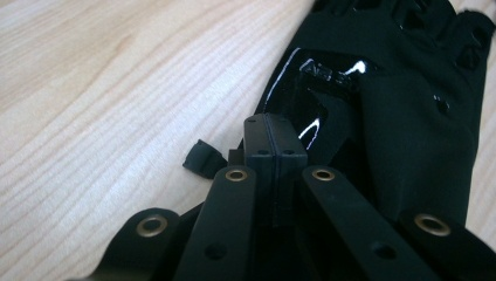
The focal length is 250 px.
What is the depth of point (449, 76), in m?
0.133
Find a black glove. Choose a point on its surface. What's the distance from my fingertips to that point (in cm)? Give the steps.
Where the fingertips would meet: pixel (270, 145), depth ≈ 11.2 cm
Black glove: pixel (376, 84), depth ≈ 12.7 cm
Forward = object depth − fingertip depth = 12.7 − 11.2 = 1.5 cm
Right of the fingertips ≈ 5.4 cm
Down from the fingertips ≈ -3.0 cm
Distance = √(forward² + right² + down²) = √(1.5² + 5.4² + (-3.0)²) = 6.4 cm
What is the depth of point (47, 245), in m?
0.100
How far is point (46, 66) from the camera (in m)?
0.124
